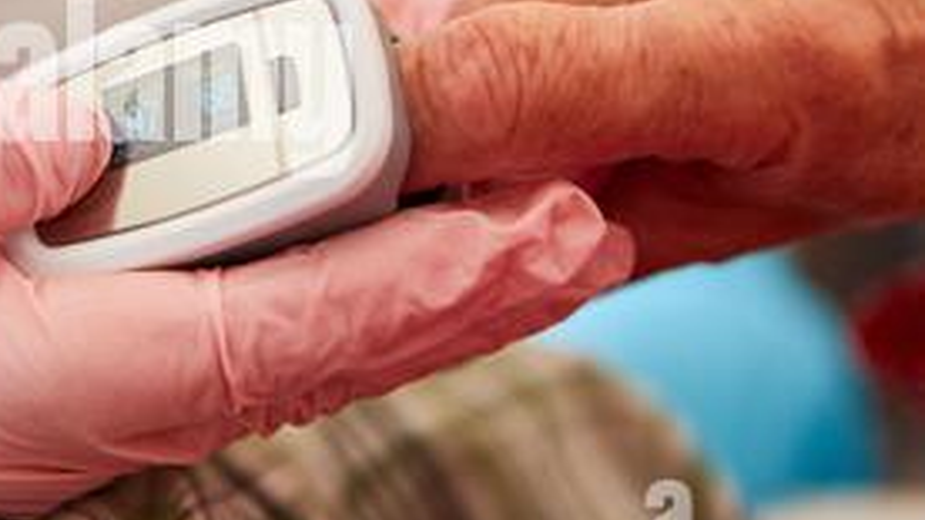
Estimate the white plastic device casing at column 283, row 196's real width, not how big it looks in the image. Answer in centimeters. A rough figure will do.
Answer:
~4cm
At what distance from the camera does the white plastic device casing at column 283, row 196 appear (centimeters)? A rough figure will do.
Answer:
~39cm
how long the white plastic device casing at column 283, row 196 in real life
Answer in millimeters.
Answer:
~57mm
